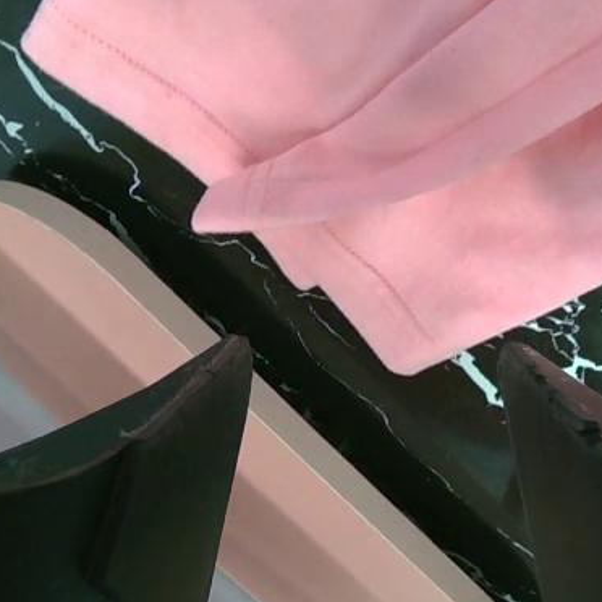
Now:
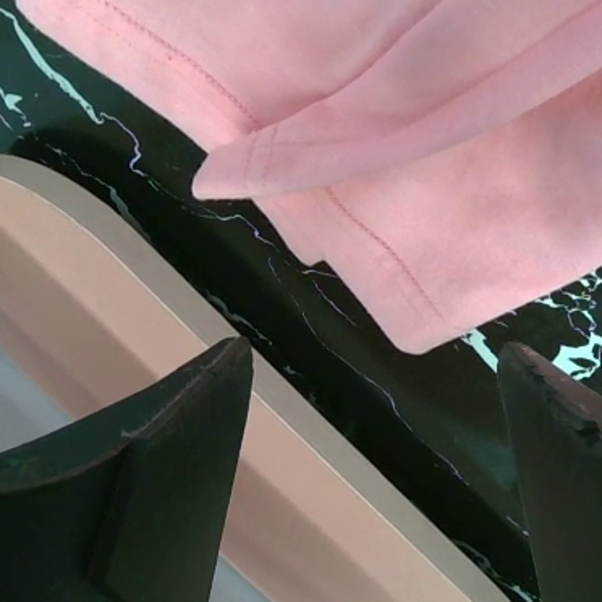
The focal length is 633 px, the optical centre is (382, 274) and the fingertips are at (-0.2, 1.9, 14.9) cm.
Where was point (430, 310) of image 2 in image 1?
[420, 333]
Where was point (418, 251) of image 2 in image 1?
[408, 278]
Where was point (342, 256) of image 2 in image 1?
[335, 282]
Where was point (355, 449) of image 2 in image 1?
[348, 463]
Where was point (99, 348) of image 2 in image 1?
[97, 365]
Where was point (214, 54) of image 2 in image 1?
[211, 92]
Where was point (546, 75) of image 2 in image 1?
[527, 121]
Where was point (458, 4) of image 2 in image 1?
[443, 54]
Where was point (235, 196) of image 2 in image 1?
[233, 229]
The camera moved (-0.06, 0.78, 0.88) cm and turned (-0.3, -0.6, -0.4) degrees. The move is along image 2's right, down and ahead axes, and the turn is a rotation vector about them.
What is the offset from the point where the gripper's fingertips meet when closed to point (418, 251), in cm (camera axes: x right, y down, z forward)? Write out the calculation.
In image 1: (408, 278)
Lens distortion: small
Without the rotation = (408, 278) rotated by (0.3, 0.6, 0.4) degrees = (415, 275)
Shift in y = 275 − 251 = 24 px
Pixels from centre = 275 − 274 = 1 px
Depth = (focal length × move down − pixels from centre × move ahead) ÷ shift = (633 × 0.78 − 1 × 0.88) ÷ 24 = (493.74 − 0.88) ÷ 24 = 492.86 ÷ 24 = 20.5 cm
Right of the camera = (x − centre x) × depth ÷ focal length = (418 − 382) × 20.5 ÷ 633 = 1.2 cm
Down from the camera = (y − centre y) × depth ÷ focal length = (251 − 274) × 20.5 ÷ 633 = -0.7 cm
From the fingertips = (right, down, depth) − fingertips = (1.2, -0.7, 20.5) − (-0.2, 1.9, 14.9) = (1.4, -2.6, 5.6) cm
Would the fingertips close on that exact spot? no
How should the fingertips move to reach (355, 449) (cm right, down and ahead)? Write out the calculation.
In image 1: (348, 463)
Lens distortion: small, but the shift is too small to rely on once the turn is undone
Depth by eye ≈ 27.6 cm
Right of the camera = (x − centre x) × depth ÷ focal length = (355 − 382) × 27.6 ÷ 633 = -1.2 cm
Down from the camera = (y − centre y) × depth ÷ focal length = (449 − 274) × 27.6 ÷ 633 = 7.6 cm
From the fingertips = (right, down, depth) − fingertips = (-1.2, 7.6, 27.6) − (-0.2, 1.9, 14.9) = (-1.0, 5.7, 12.7) cm
Would the fingertips close on that exact spot? no
